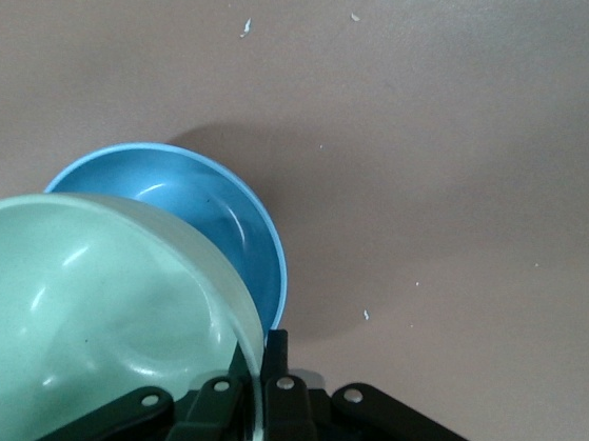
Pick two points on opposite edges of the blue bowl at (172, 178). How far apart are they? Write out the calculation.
Real size ≈ 11.6 cm
Opposite edges: (94, 152), (286, 276)
Size in the image = √((286 - 94)² + (276 - 152)²) = 229 px
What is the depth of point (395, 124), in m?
0.231
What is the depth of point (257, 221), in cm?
23.6
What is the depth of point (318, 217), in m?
0.248
